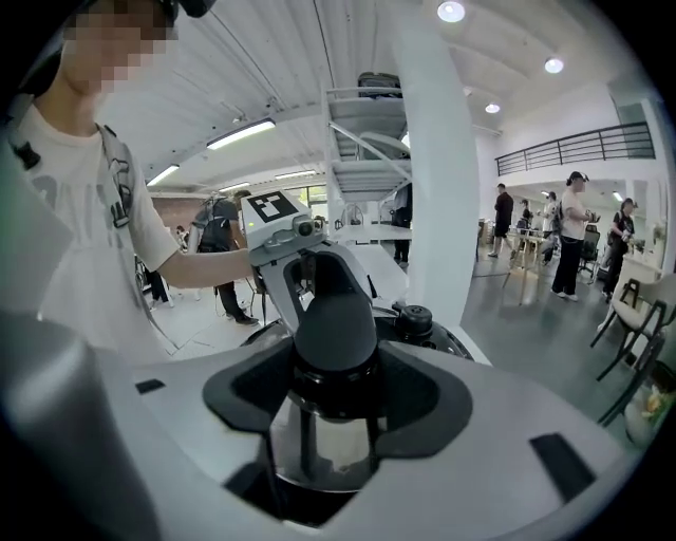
Query: Estimate depth: the point at 192,298.
[A] 1.3 m [B] 2.4 m
Result: B
Query: What is the direct line distance between the point at 458,230 and the point at 216,318?
[A] 0.9 m [B] 1.6 m [C] 0.5 m [D] 2.7 m
Result: D
Query: What distance is the point at 414,170 from the camera at? Roughly is fine.
Result: 0.7 m
Query: does the camera sit more than 5 m from the point at 281,163
[A] No [B] Yes
Result: A
Query: Could you estimate how far the point at 300,125 is from the camera?
[A] 1.6 m [B] 2.3 m [C] 1.1 m [D] 0.7 m
Result: B
Query: Less than 4 m between the lens and the point at 216,318?
[A] Yes [B] No
Result: A
Query: When you look at this picture and think about how far things are from the camera, which would you say is nearer, the point at 458,230 or the point at 225,329?
[A] the point at 458,230 [B] the point at 225,329
Result: A
